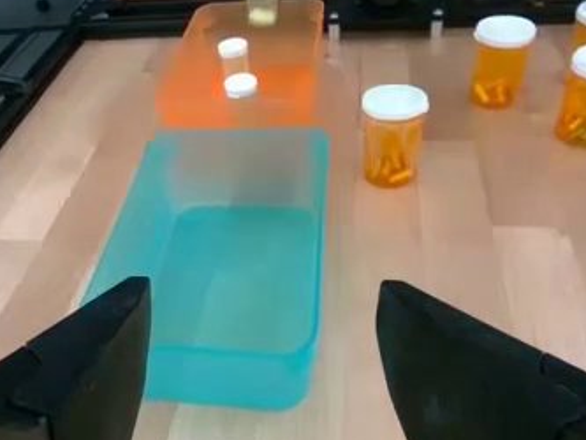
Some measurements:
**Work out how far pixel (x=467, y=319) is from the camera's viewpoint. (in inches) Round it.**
4

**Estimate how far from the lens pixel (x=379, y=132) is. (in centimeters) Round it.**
42

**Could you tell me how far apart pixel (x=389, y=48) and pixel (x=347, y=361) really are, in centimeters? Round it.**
39

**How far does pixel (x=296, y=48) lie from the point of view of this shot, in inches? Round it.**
21

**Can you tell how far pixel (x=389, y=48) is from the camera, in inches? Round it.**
24

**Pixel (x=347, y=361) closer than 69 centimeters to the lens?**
Yes.

